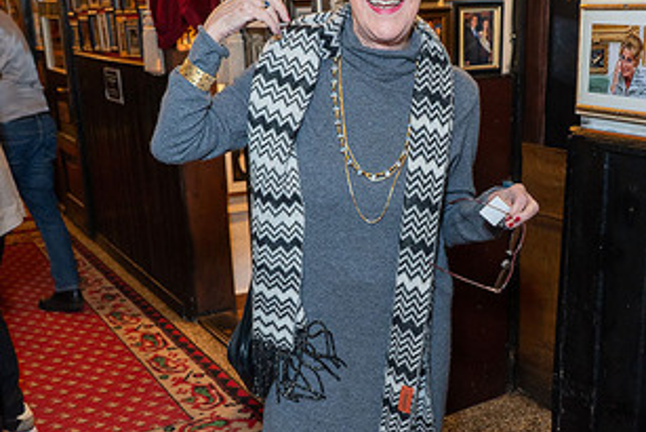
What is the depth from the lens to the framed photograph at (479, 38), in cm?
299.3
